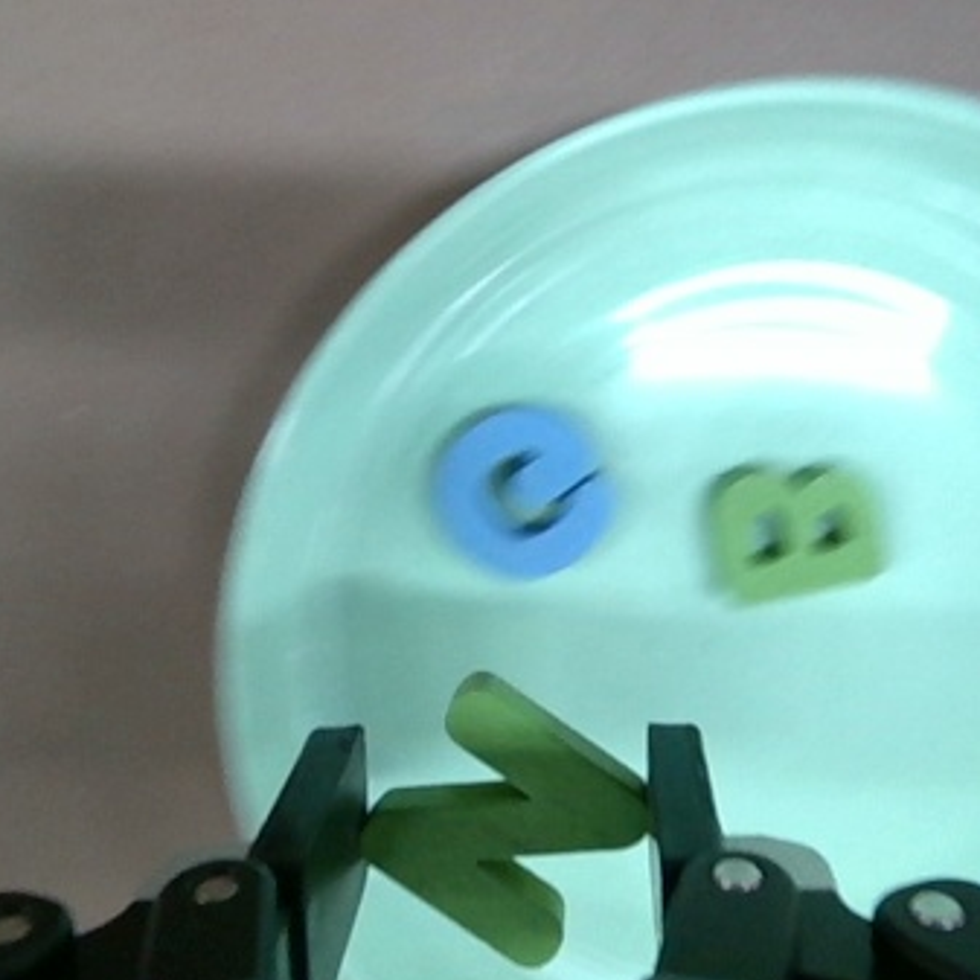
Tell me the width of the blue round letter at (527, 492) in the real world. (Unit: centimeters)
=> Looks like 3.0 cm.
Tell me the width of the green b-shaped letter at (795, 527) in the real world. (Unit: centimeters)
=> Looks like 3.2 cm.
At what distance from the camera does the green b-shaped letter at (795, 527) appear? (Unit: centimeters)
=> Roughly 20.4 cm.
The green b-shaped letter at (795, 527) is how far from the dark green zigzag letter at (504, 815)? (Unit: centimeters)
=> About 8.5 cm, straight-line.
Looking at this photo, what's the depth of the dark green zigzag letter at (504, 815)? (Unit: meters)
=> It's 0.141 m away.
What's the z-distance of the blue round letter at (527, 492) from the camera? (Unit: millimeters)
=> Somewhere near 198 mm.
